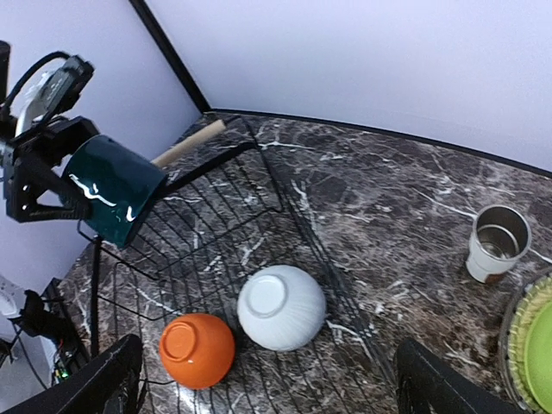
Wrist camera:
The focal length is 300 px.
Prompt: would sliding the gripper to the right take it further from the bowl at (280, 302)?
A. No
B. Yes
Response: A

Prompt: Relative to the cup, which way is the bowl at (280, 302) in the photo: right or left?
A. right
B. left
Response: B

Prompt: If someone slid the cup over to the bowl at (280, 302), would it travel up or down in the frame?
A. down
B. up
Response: A

